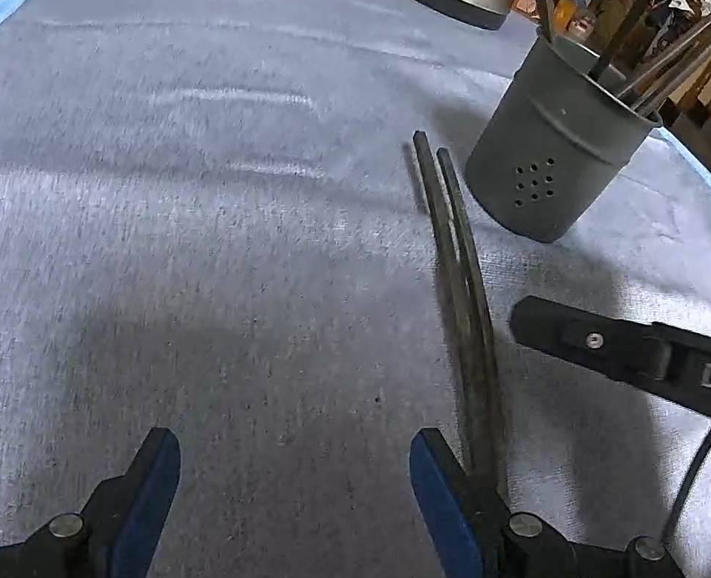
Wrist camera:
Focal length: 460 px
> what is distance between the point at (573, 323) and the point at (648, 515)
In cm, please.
The distance is about 13.1 cm.
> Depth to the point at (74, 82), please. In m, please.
0.217 m from the camera.
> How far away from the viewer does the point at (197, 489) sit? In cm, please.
Close to 12.9 cm.
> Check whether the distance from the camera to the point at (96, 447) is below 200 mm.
Yes
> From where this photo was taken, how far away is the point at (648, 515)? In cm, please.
It's 17.8 cm away.
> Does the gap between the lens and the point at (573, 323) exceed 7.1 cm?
Yes
